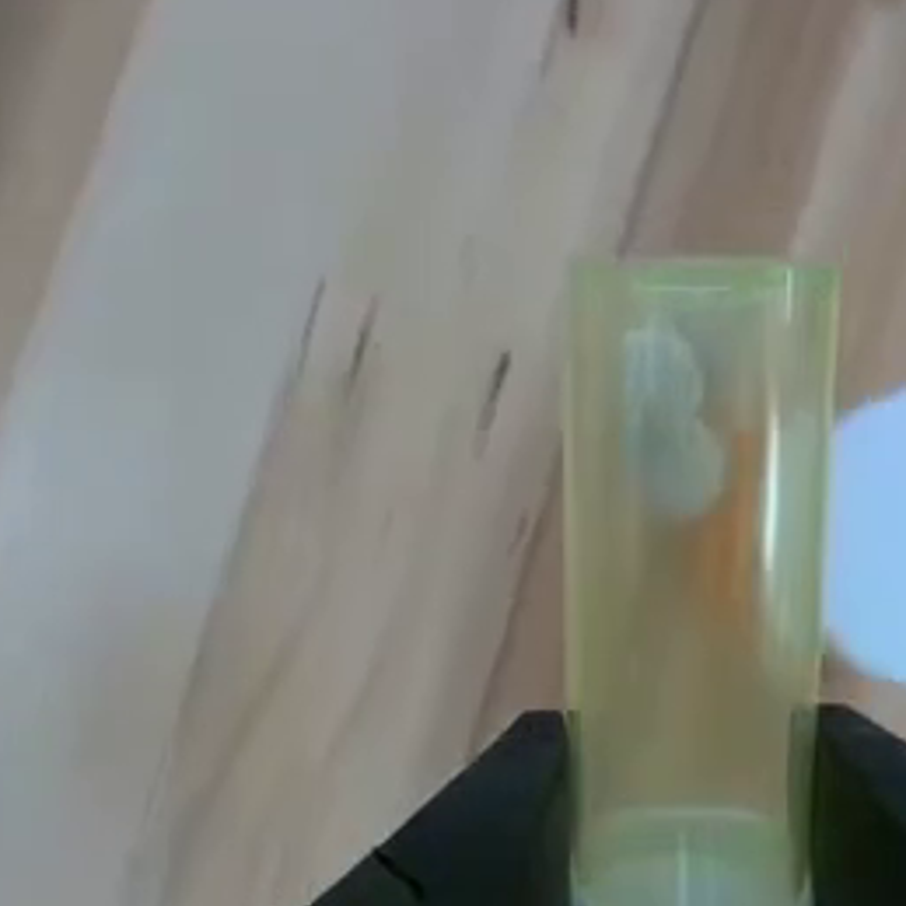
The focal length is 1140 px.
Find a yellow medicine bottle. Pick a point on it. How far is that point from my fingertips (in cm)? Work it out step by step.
Where the fingertips would meet: at (679, 766), depth ≈ 11.0 cm
Yellow medicine bottle: at (694, 592), depth ≈ 9.4 cm
Ahead = object depth - fingertip depth = 9.4 - 11.0 = -1.6 cm
Right of the fingertips ≈ 0.0 cm
Down from the fingertips ≈ -1.7 cm
Total distance = sqrt(ahead^2 + right^2 + down^2) = sqrt((-1.6)^2 + 0.0^2 + (-1.7)^2) = 2.3 cm
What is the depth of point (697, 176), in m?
0.23
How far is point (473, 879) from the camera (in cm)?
7.1
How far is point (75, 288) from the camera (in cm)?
20.0
